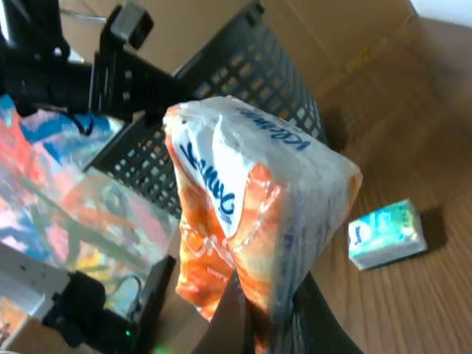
**Set the gripper width for the thin mint-green packet: how wide is it in centimetres? Just the number.**
5

**Between the thin mint-green packet and the grey slatted basket, what's closest to the camera?**
thin mint-green packet

**What is the longest dimension of the thin mint-green packet in centimetres? Just the number.**
8

